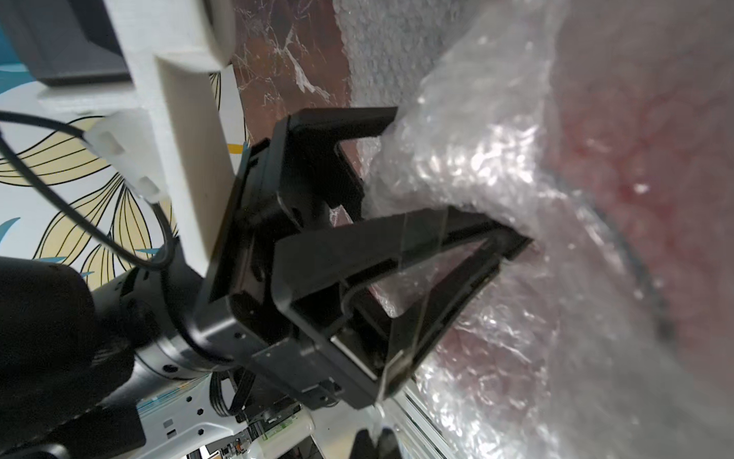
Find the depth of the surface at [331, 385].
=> 11.8 cm.
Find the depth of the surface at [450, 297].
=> 11.2 cm.
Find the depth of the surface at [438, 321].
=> 11.3 cm.
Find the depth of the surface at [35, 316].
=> 11.0 cm.
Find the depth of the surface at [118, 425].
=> 16.8 cm.
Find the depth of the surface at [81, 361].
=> 11.9 cm.
